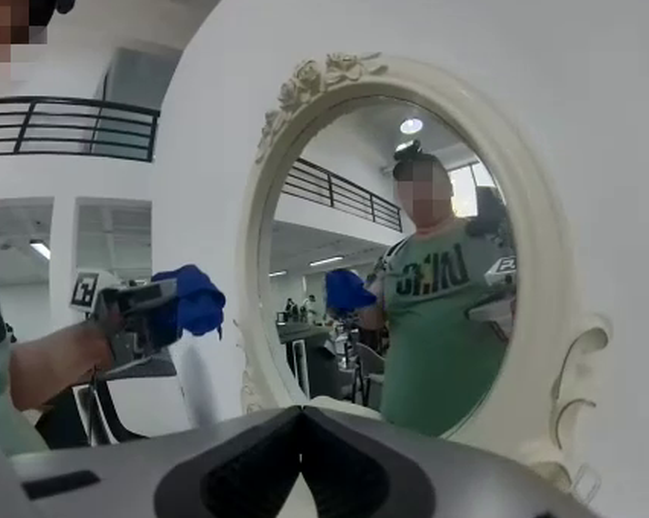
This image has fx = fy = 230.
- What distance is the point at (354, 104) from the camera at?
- 34.5 cm
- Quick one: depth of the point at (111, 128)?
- 202.8 cm
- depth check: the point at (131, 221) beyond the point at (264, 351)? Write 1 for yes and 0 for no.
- 1
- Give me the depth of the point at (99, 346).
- 21.2 cm
